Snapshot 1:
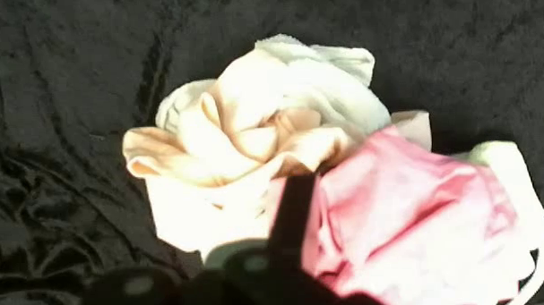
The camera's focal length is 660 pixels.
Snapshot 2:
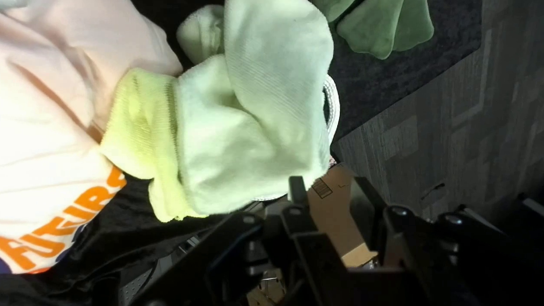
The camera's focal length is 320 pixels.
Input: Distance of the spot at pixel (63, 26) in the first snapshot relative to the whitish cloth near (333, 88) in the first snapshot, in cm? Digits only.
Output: 23.7
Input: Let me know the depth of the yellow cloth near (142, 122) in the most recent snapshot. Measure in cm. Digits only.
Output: 24.0
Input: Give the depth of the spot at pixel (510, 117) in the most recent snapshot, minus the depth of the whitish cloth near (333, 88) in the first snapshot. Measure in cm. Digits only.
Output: 178.4
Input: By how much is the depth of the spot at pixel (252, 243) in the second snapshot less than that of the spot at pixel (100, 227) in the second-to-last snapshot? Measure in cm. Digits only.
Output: 57.5
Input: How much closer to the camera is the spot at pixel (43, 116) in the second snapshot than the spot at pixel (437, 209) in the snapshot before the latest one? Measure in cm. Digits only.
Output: 34.4
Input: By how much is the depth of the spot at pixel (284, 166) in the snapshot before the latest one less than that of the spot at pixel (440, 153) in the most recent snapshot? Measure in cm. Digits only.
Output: 170.0
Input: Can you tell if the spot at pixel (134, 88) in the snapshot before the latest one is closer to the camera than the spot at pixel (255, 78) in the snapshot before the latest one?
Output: no
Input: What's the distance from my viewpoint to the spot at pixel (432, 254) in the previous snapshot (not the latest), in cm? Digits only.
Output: 54.9
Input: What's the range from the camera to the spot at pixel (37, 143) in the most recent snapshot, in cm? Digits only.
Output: 19.5
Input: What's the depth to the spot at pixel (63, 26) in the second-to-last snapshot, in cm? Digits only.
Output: 58.9
